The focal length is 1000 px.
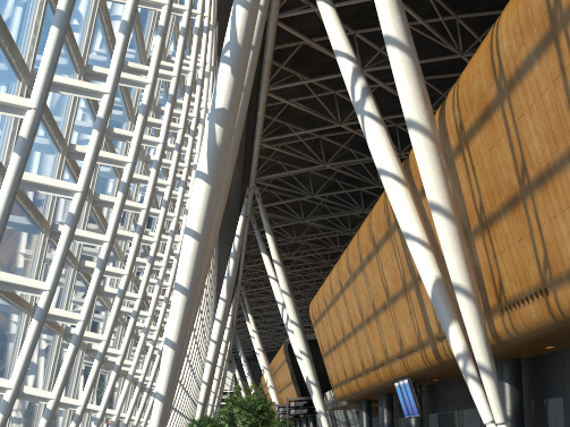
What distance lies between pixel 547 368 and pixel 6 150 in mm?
15855

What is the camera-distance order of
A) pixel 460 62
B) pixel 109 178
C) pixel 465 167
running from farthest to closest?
pixel 460 62 > pixel 465 167 > pixel 109 178

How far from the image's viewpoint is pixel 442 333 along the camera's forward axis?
25.3 meters

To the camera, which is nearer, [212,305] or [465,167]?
[465,167]

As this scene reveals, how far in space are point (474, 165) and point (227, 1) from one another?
516 inches

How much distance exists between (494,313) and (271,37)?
54.1 feet

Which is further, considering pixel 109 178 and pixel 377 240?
pixel 377 240

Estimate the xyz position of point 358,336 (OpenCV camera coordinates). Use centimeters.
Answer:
(279, 463, 3771)

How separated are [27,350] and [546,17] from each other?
351 inches

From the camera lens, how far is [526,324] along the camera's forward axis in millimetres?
19132

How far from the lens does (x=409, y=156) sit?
2464cm

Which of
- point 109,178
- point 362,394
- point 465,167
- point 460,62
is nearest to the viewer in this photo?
point 109,178

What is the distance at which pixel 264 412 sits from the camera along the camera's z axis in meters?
52.4

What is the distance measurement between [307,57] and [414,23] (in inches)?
187

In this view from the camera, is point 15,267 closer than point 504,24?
Yes

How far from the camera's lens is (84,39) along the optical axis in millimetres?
14099

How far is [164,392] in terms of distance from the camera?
20.3 m

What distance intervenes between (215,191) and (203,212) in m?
0.48

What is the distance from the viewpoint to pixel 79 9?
13.5m

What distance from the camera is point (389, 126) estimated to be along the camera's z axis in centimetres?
5400

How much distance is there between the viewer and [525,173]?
17.3 metres

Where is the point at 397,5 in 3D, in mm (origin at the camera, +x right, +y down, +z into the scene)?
(2148, -3944, 20674)

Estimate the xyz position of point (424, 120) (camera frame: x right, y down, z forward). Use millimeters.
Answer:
(2736, -1769, 20651)
